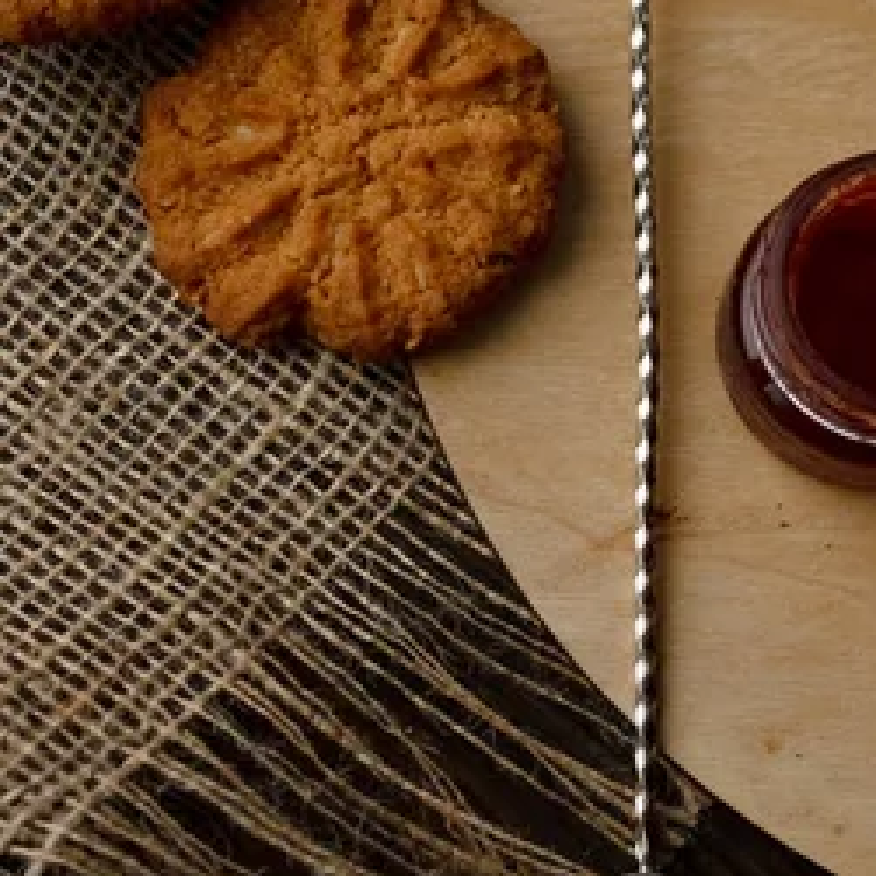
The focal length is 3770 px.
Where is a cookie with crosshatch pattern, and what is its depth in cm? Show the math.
Location: (354, 162)
Edges: (151, 232), (553, 92)
Size in the image = sqrt((553 - 151)**2 + (232 - 92)**2) = 426 px
Real size ~ 7.8 cm
Depth = focal length * real size / size in the image = 3770 * 7.8 / 426 = 69.0 cm
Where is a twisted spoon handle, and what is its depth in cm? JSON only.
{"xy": [647, 375], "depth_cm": 68.6}
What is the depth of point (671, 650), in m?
0.680
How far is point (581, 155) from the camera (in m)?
0.702
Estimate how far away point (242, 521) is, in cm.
69.4
